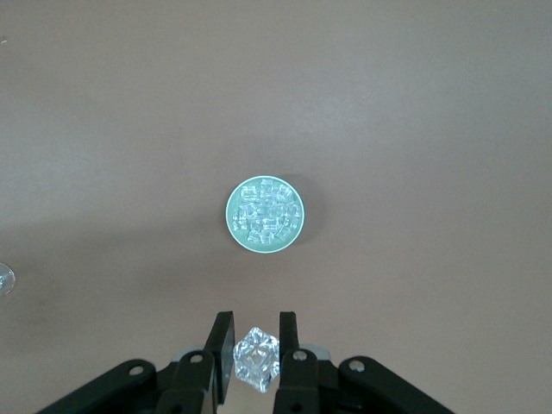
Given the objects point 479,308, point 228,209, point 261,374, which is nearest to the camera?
point 261,374

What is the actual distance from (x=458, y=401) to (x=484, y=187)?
0.433 m

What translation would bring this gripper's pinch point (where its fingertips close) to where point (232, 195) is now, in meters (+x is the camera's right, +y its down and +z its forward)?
(-0.067, -0.082, 0.407)

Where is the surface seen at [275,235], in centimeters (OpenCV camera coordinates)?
(-0.4, 4.7, 58.6)

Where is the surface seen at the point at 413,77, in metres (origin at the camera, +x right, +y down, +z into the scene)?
(0.234, -0.227, 0.573)

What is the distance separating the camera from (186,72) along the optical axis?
587 mm

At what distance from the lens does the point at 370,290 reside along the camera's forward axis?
63.6 cm

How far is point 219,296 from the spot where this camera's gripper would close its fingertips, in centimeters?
50.9

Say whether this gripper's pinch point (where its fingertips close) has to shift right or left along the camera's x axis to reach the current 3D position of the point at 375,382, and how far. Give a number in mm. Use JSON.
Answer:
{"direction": "right", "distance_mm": 40}

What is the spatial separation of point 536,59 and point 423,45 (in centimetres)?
19.0

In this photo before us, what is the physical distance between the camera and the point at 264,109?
1.942 feet

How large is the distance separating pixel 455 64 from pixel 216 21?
417 millimetres

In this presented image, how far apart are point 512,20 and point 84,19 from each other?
732mm

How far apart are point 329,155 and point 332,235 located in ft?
0.480

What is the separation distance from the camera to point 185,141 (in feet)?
1.988

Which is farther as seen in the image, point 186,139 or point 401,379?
point 186,139

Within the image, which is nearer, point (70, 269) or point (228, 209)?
point (228, 209)

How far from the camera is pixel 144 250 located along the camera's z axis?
64.2 cm

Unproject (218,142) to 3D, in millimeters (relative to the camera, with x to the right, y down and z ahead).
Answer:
(-107, -119, 604)

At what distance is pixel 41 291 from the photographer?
26.13 inches

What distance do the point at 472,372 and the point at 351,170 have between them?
18.53 inches

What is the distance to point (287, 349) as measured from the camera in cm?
12.3

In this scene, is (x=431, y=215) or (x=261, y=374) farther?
(x=431, y=215)

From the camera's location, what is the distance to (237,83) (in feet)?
1.924

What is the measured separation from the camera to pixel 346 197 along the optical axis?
0.610 metres

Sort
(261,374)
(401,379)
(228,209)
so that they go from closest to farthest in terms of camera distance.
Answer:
(401,379) → (261,374) → (228,209)

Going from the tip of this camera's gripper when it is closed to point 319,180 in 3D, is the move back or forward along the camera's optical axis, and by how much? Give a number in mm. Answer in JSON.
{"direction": "forward", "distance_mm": 444}
